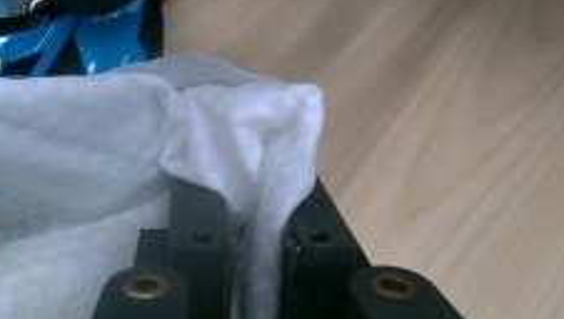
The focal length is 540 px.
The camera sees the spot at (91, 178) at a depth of 8.5 centimetres.
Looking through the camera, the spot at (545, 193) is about 15.9 centimetres away.
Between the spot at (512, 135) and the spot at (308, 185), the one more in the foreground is the spot at (308, 185).
